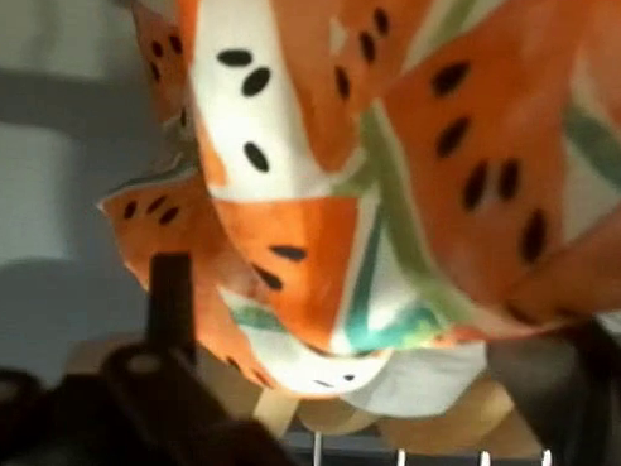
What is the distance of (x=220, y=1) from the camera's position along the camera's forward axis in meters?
0.141

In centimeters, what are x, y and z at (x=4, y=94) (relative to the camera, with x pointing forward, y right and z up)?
(47.5, -16.3, 7.4)

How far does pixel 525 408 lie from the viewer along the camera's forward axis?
109 mm

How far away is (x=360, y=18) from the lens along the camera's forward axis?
0.139 m

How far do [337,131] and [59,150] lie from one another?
1.245 feet

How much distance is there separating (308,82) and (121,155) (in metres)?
0.377

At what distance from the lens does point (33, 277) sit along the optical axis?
524mm

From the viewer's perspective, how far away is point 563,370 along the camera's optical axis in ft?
0.432

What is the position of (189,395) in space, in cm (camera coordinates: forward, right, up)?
(11.5, -1.5, -2.0)

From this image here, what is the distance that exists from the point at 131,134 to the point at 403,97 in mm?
385

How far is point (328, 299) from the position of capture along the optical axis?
14.9cm

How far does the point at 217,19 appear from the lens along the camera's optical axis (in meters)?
0.141

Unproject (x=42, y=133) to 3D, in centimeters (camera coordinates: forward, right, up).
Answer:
(48.9, -14.6, 5.4)

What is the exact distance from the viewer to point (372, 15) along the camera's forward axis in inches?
5.44

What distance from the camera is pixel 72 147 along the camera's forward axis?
0.497 meters
